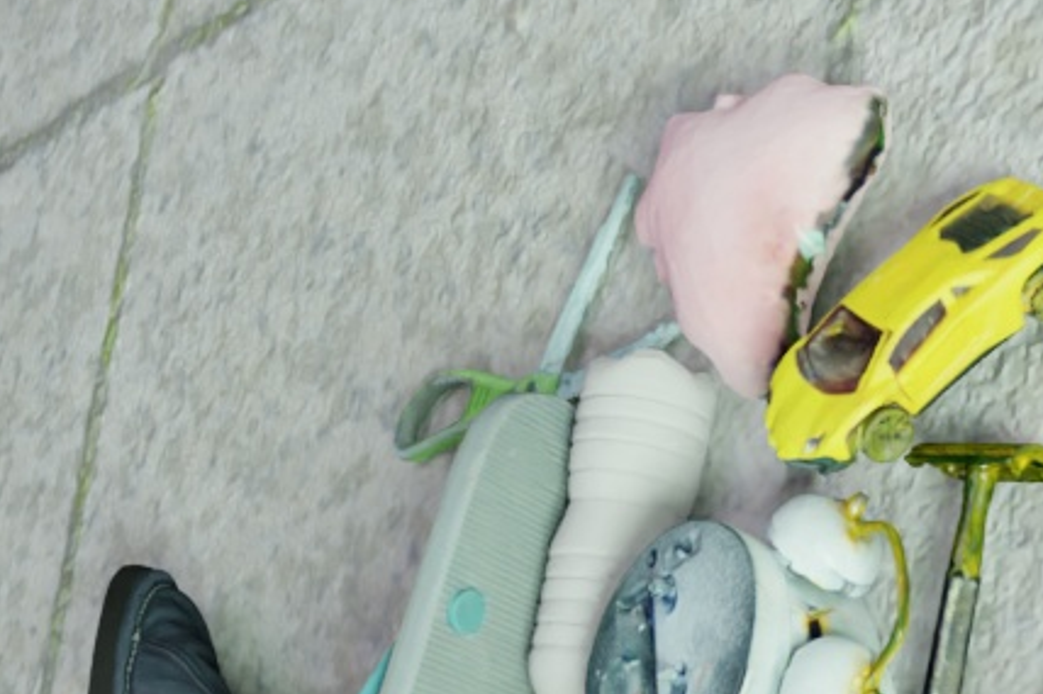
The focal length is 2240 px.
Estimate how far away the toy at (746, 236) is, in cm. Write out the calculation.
Endpoints: (863, 84), (723, 384)
Actual span: about 10.4 cm
Span in pixels = sqrt((863 - 723)^2 + (384 - 84)^2) = 331 px
Distance = focal length * actual span / span in pixels = 2240 * 10.4 / 331 = 70.4 cm
